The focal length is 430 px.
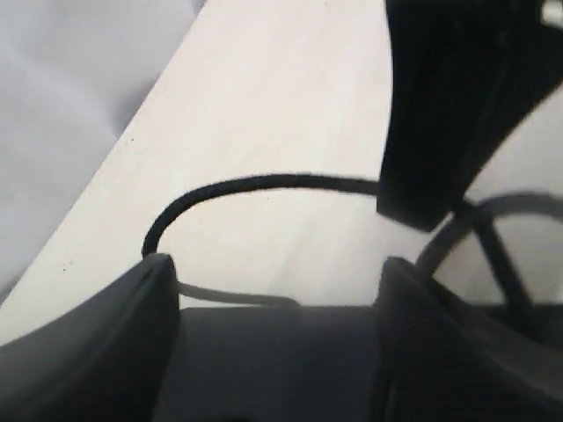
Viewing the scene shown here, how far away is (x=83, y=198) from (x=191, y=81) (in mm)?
168

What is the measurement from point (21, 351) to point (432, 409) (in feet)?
0.238

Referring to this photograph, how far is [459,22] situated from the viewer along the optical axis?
107mm

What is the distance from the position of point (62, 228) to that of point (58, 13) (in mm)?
202

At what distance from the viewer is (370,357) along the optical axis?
0.684ft

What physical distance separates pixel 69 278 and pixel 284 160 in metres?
0.224

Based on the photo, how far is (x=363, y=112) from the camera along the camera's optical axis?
1.186 feet

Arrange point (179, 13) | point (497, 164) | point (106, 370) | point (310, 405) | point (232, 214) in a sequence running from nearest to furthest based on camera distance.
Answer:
point (106, 370) < point (310, 405) < point (497, 164) < point (232, 214) < point (179, 13)

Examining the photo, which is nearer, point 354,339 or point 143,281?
point 143,281

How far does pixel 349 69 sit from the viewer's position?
15.46 inches

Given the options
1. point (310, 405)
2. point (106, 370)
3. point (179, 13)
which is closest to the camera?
point (106, 370)

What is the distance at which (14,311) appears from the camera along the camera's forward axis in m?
0.401

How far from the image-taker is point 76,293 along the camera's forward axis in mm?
384

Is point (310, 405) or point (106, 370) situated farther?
point (310, 405)

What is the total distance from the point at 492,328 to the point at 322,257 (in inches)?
9.18

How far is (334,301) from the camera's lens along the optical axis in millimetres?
292

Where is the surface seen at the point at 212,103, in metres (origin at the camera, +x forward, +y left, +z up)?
(0.444, 0.069, 0.090)

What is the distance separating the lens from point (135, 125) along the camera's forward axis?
0.475m

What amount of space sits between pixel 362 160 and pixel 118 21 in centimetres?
28.8

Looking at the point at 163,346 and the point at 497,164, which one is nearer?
the point at 163,346

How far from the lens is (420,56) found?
11.6 centimetres

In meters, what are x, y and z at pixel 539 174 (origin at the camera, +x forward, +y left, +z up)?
(0.282, -0.167, 0.011)

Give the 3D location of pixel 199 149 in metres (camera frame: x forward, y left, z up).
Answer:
(0.417, 0.078, 0.041)
